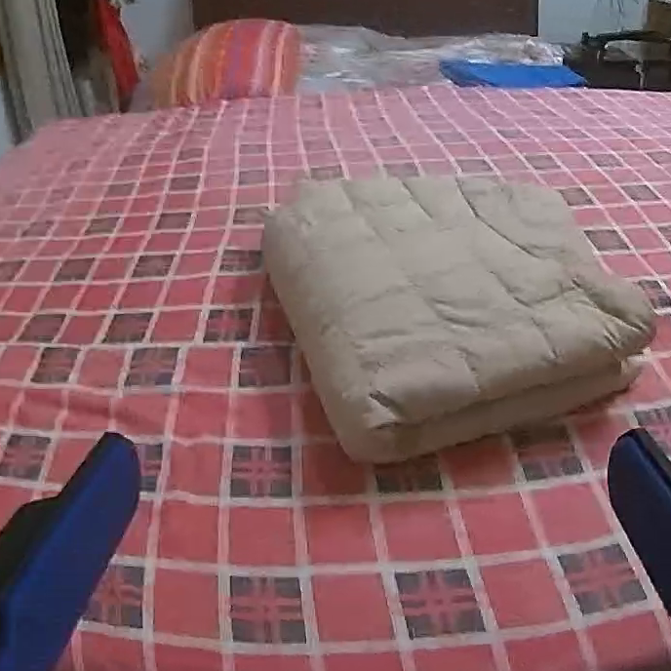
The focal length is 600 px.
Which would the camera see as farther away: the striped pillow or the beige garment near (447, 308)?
The striped pillow.
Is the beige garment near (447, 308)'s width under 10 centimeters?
No.
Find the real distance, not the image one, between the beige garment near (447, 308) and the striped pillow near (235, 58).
168.0 centimeters.
